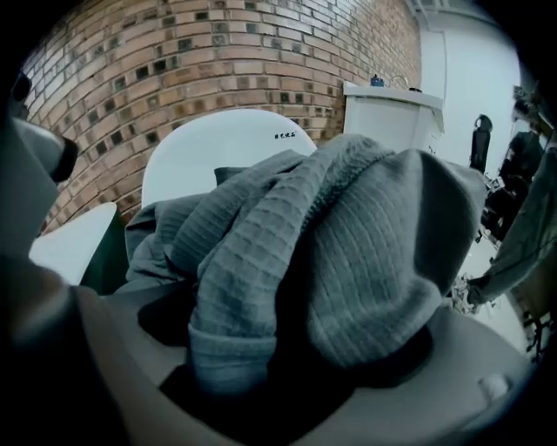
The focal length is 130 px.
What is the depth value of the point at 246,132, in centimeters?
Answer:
32.4 centimeters
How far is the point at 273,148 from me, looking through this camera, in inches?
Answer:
14.4 inches
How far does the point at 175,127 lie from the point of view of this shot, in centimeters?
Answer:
47.8 centimeters
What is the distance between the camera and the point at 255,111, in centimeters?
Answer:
30.8 centimeters
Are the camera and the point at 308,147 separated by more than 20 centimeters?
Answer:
yes
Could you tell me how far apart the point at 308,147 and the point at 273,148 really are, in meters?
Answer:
0.124 meters
